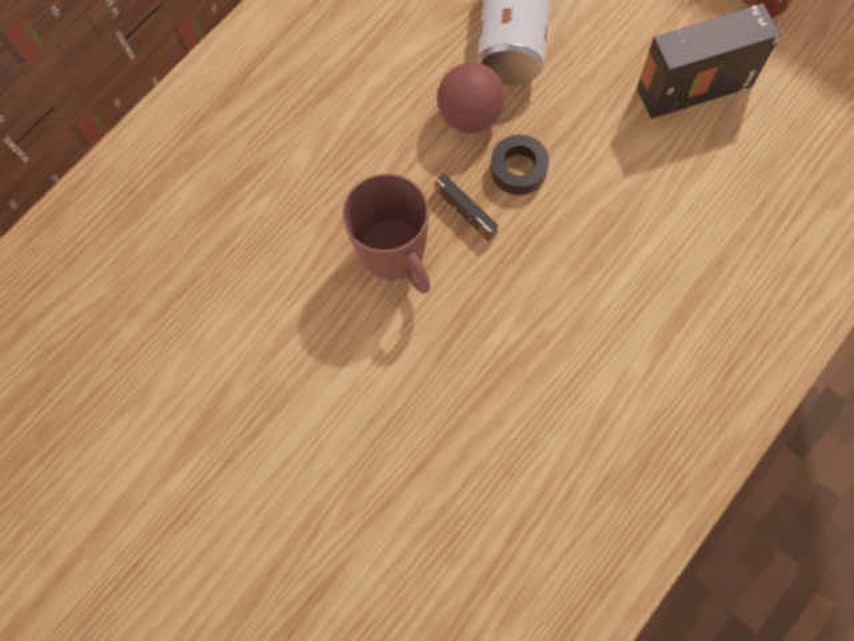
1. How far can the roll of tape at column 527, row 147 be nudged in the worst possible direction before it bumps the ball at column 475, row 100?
17 millimetres
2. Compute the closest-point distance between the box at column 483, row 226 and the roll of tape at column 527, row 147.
34 millimetres
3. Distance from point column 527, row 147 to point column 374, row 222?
165 millimetres
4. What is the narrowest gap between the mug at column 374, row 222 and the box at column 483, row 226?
40 millimetres
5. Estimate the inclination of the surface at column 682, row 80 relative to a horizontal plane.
90 degrees
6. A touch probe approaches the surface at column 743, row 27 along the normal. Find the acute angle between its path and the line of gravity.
0 degrees
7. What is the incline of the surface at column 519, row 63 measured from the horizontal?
90 degrees
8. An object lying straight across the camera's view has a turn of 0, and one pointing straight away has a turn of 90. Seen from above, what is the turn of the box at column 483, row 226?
48 degrees
